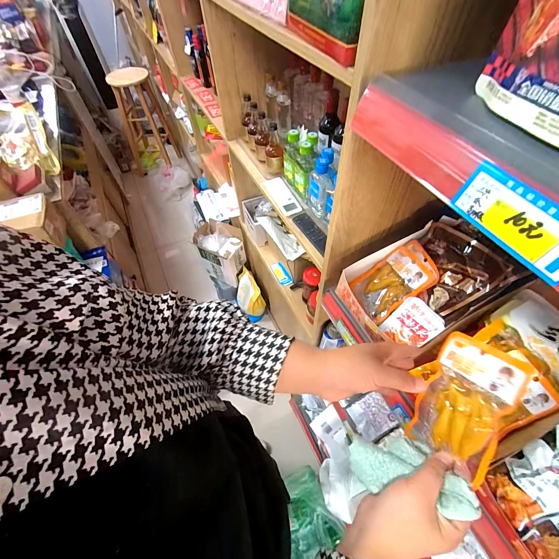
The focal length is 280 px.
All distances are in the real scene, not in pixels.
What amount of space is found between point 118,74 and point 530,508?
2521 millimetres

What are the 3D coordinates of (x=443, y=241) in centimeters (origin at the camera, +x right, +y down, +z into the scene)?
(29.7, -6.9, 50.9)

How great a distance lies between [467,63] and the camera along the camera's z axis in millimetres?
330

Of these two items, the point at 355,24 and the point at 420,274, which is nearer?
the point at 355,24

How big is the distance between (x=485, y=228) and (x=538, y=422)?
0.36 m

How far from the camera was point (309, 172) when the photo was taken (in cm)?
62.6

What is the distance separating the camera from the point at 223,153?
118.1 centimetres

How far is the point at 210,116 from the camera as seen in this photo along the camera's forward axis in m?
1.00

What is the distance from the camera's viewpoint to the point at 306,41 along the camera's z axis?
1.164 ft

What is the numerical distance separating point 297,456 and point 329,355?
1.14 metres

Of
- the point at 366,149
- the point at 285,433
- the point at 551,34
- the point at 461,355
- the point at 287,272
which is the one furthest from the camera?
the point at 285,433

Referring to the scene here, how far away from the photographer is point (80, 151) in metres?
1.46

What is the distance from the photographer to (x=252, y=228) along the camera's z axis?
3.590 feet

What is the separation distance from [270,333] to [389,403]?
0.857ft

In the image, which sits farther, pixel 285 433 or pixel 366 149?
pixel 285 433

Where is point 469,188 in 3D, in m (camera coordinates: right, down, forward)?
(0.143, -0.069, 0.212)

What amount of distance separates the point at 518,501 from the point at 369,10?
56.6 centimetres

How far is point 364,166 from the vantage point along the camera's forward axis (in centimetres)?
39.9

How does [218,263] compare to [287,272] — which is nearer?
[287,272]

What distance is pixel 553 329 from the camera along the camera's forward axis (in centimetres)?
39.3

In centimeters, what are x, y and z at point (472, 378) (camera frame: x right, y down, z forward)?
(20.9, 10.7, 30.5)

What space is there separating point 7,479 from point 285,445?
1.33 metres

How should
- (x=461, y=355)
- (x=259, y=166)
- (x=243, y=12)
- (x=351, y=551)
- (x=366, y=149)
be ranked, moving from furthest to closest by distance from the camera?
1. (x=259, y=166)
2. (x=243, y=12)
3. (x=366, y=149)
4. (x=461, y=355)
5. (x=351, y=551)
